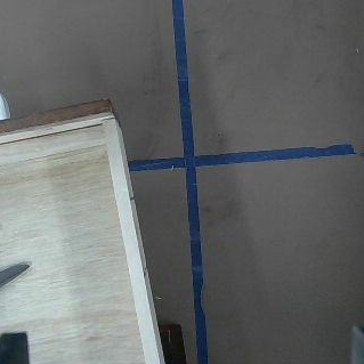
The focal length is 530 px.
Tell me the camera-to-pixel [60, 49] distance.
47.7 cm

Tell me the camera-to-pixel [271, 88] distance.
49.1 cm

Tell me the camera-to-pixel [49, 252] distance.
39.3 cm

